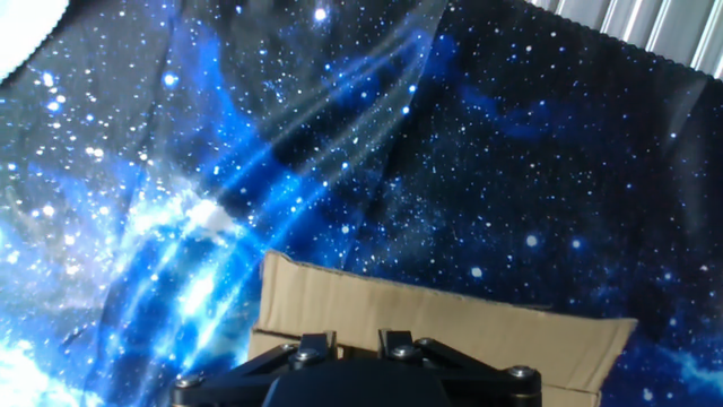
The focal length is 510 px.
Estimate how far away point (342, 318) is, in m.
0.290
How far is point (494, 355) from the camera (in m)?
0.292
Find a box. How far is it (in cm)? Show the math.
Position in the image: (318, 300)
Endpoints: (260, 304), (614, 362)
Span in the image = √((614 − 260)² + (362 − 304)²) = 359 px
True span ≈ 20.3 cm
Distance = focal length × true span ÷ span in the image = 510 × 20.3 ÷ 359 = 28.8 cm
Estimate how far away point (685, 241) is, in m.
0.428
